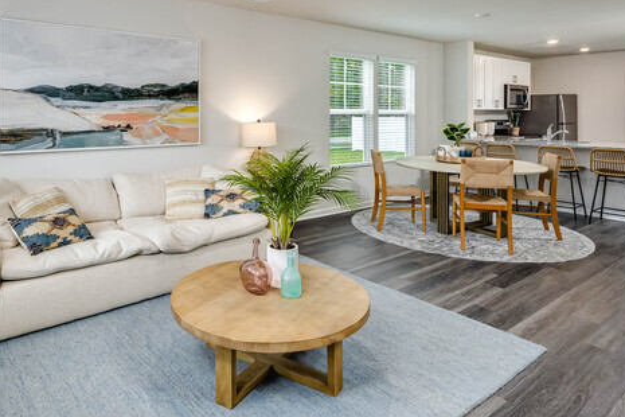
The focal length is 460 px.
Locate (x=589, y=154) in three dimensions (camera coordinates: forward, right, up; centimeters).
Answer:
(653, 363, 73)

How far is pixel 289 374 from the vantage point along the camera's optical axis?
2.35 m

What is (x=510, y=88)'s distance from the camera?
335 inches

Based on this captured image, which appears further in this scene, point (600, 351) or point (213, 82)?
point (213, 82)

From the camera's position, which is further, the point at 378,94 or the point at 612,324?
the point at 378,94

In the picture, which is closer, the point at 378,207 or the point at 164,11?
the point at 164,11

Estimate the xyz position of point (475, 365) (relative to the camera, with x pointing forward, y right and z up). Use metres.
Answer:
(2.59, 0.85, -0.83)

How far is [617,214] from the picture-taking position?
250 inches

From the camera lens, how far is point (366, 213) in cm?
641

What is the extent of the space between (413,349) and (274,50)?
3.88 m

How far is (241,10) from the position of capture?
16.3ft

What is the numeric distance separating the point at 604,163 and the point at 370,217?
9.38 ft

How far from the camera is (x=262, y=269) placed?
239cm

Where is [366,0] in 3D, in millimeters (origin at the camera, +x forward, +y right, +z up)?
(4802, 544, 2155)

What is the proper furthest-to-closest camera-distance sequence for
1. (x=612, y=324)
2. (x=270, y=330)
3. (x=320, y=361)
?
(x=612, y=324)
(x=320, y=361)
(x=270, y=330)

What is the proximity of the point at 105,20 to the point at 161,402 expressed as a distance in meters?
3.39

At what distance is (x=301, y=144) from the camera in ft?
19.2

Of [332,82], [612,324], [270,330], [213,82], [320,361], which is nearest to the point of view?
[270,330]

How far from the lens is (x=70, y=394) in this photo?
2.17m

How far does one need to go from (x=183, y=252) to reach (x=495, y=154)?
500cm

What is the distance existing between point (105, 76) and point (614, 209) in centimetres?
631

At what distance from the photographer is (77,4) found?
3.77m

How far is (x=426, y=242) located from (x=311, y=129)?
2051mm
